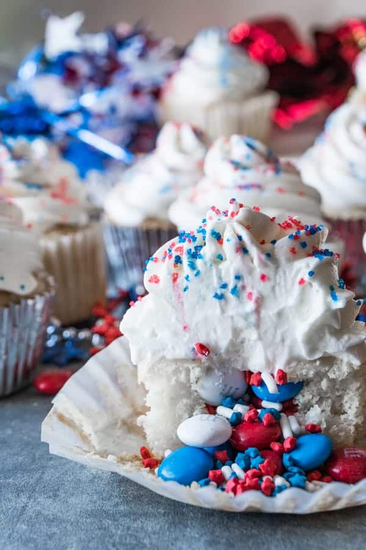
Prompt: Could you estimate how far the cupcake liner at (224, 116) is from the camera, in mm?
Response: 582 millimeters.

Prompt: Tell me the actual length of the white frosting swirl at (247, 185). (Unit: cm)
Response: 4.9 centimeters.

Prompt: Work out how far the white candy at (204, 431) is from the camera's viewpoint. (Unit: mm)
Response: 332 millimeters.

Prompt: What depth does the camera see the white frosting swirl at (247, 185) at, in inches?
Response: 16.8 inches.

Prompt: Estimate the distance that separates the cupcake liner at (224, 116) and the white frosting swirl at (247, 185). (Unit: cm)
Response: 16.1 centimeters.

